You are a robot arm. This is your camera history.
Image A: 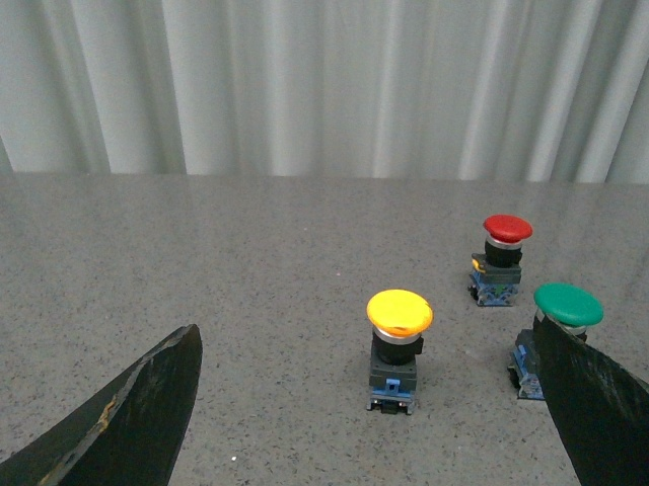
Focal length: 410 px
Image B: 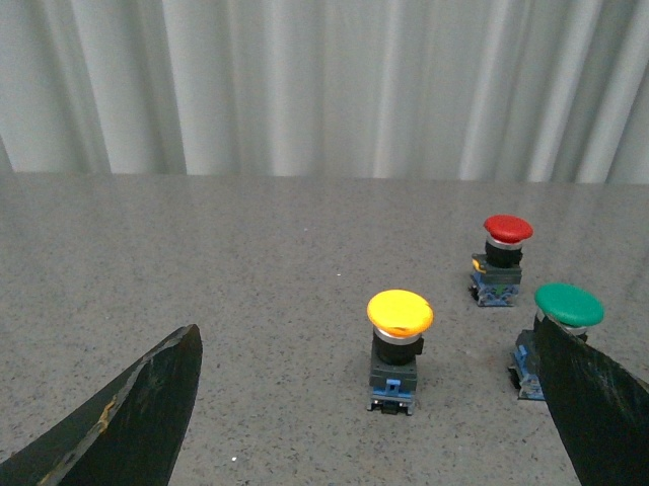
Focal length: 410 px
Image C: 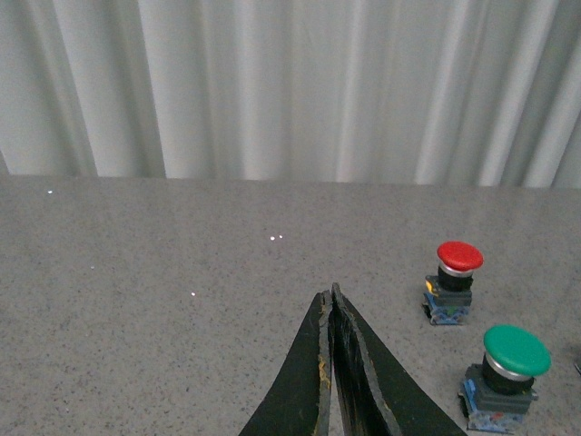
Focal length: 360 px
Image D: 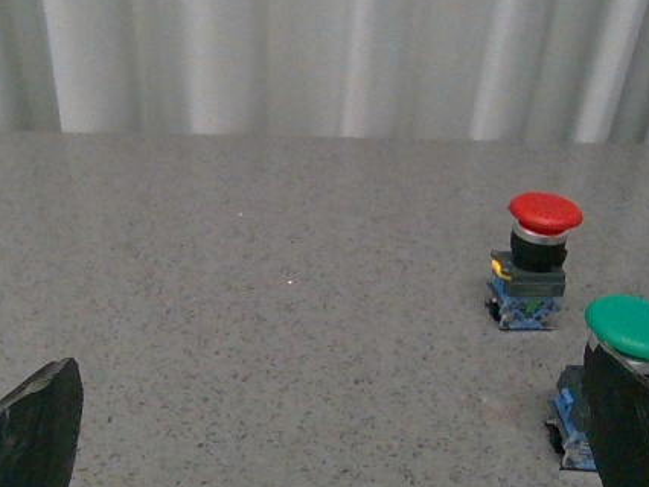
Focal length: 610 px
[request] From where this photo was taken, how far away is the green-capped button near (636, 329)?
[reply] It's roughly 259 mm from the lens.
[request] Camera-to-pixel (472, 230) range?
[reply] It's roughly 489 mm from the lens.
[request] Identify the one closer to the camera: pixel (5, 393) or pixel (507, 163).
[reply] The closer one is pixel (5, 393).
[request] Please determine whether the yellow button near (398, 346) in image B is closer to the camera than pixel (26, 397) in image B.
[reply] yes
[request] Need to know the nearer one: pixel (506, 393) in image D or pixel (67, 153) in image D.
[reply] It's pixel (506, 393) in image D.
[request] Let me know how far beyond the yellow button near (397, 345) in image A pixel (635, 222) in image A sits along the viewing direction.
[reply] It's 285 mm farther away.
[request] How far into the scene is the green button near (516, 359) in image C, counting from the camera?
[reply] 225 mm.
